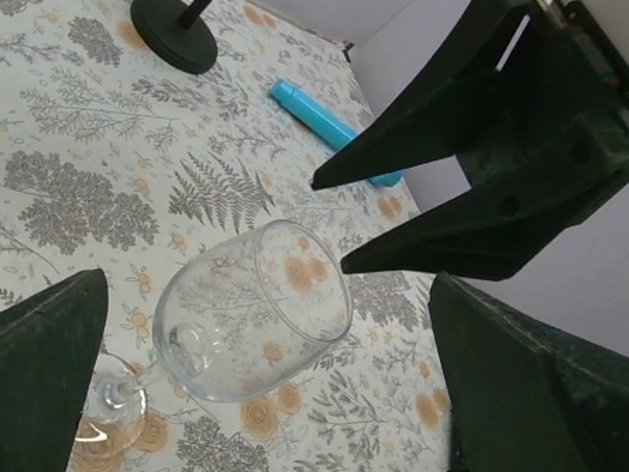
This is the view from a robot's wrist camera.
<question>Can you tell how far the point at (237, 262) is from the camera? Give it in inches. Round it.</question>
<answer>10 in</answer>
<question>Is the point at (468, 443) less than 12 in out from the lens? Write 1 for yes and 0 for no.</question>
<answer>1</answer>
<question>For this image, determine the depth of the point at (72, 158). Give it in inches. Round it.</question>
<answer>17 in</answer>
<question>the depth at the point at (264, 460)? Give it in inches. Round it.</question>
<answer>17 in</answer>
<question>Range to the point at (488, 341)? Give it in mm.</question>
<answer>113 mm</answer>
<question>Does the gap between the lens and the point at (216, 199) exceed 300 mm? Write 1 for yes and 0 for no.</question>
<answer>1</answer>
